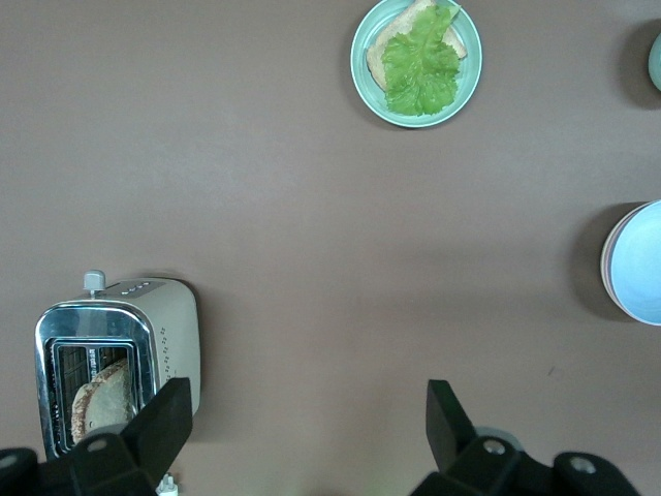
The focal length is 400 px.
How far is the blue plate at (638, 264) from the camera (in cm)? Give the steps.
Actual size ~ 16.1 cm
Opposite edges: (630, 212), (630, 316)
Apparent size = 316 - 212 = 104 px
Distance from the camera = focal length * actual size / apparent size = 400 * 16.1 / 104 = 61.9 cm
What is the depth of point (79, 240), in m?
0.65
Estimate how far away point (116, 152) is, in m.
0.63
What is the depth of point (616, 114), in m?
0.63
